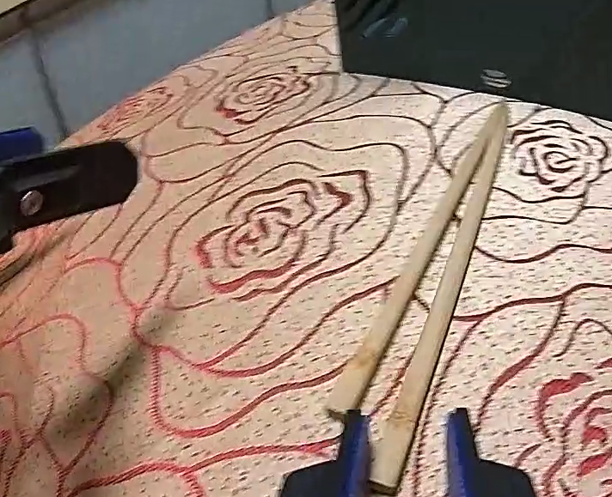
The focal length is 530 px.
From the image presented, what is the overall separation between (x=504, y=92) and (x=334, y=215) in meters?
0.134

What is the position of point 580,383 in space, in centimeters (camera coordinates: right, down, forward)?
(7.4, 3.6, 12.6)

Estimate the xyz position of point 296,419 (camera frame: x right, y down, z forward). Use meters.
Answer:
(-0.004, 0.045, 0.137)

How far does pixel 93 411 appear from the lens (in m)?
0.152

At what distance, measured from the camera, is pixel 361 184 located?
21.7cm

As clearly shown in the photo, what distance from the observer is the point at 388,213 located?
19.9cm

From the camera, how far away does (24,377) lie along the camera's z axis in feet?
0.553

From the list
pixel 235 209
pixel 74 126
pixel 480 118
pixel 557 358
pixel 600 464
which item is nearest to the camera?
pixel 600 464

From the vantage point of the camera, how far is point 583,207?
0.601 ft

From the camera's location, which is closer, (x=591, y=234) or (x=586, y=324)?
(x=586, y=324)

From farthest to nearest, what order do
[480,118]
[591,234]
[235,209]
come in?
[480,118] > [235,209] > [591,234]

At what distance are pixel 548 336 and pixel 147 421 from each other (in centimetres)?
12.1

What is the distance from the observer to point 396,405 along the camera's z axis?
0.439 feet

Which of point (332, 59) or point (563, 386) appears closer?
point (563, 386)

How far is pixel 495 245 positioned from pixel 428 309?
3.9cm

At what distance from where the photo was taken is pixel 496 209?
0.625 ft

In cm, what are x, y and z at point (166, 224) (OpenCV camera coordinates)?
(-6.0, -1.1, 22.0)

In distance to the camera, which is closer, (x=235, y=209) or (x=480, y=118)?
(x=235, y=209)

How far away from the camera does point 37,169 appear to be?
12.0 cm

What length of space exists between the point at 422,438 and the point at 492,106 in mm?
192

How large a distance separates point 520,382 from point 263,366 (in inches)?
2.90

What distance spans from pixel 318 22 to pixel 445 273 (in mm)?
327

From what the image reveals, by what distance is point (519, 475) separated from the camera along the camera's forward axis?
0.088 metres
